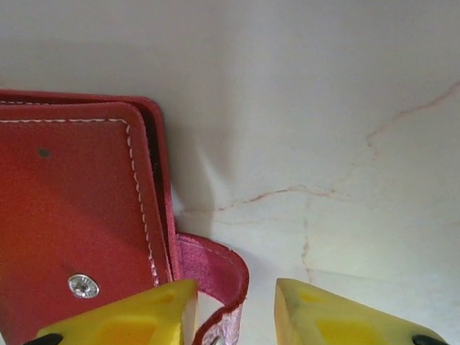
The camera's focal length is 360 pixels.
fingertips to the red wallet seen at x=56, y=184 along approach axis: 0.007 meters
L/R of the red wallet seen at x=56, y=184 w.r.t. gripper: left
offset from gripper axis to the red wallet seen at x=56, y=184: 0.044 meters to the left, 0.030 meters up
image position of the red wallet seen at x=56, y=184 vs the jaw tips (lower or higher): higher
